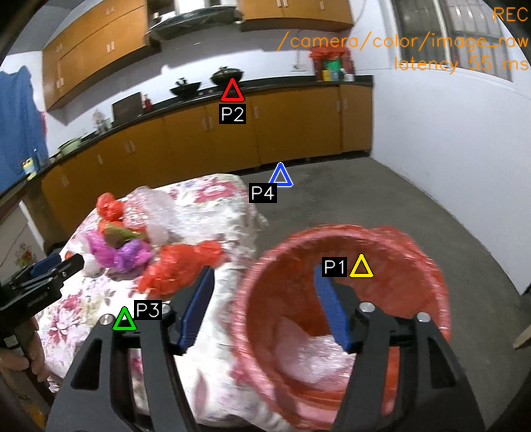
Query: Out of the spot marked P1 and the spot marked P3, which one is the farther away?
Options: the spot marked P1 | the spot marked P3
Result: the spot marked P1
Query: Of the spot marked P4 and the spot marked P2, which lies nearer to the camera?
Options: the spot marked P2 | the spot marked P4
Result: the spot marked P2
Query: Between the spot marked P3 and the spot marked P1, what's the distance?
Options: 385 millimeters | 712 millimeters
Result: 385 millimeters
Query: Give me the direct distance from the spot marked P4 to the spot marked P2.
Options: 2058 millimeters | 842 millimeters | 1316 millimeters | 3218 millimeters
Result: 842 millimeters
